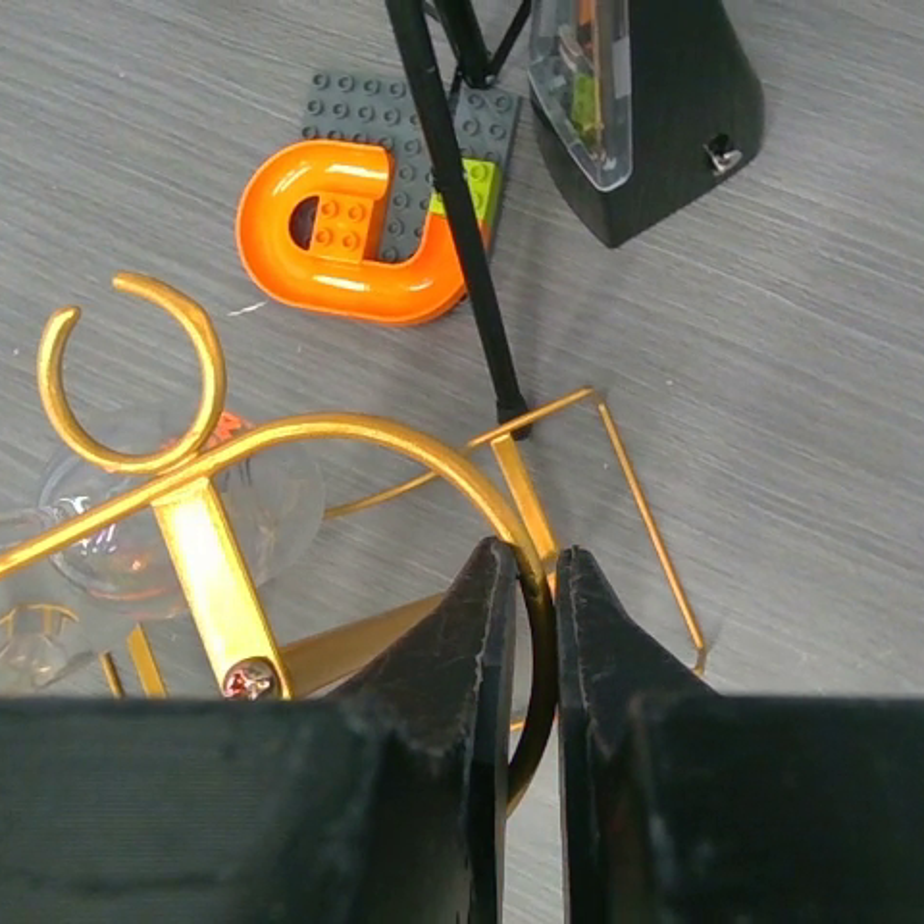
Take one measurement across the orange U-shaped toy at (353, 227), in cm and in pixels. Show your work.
Actual span ≈ 9.6 cm
Edges: (343, 314), (364, 146)
Span in pixels = √((364 - 343)² + (314 - 146)²) = 169 px
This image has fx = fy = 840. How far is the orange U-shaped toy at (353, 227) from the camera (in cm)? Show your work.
Distance from the camera = focal length · actual span / span in pixels = 840 · 9.6 / 169 = 47.7 cm
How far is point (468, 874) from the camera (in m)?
0.06
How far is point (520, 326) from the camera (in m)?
0.48
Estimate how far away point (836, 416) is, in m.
0.45
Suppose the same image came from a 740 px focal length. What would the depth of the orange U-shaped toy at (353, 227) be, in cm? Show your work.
Distance from the camera = focal length · actual span / span in pixels = 740 · 9.6 / 169 = 42.0 cm
